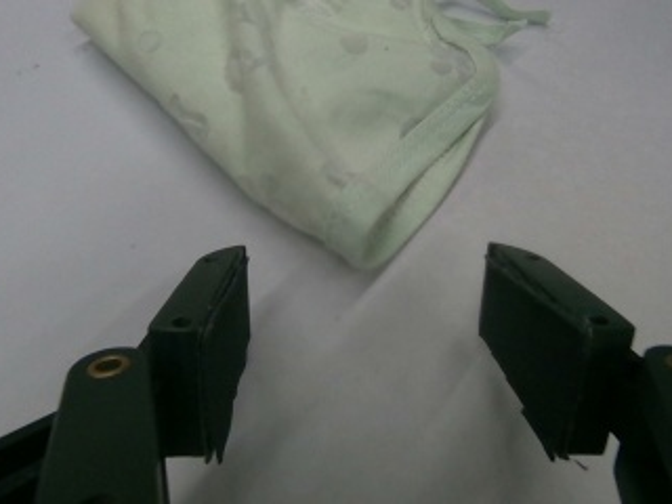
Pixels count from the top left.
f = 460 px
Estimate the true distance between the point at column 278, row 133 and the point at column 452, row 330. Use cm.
Close to 6.7 cm.
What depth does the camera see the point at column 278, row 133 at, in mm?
116 mm, roughly.
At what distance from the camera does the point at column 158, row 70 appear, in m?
Approximately 0.135 m.
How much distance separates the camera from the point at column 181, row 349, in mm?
I'd estimate 64 mm.
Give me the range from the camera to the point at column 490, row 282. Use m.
Roughly 0.091 m.
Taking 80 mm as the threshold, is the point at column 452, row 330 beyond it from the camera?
Yes.
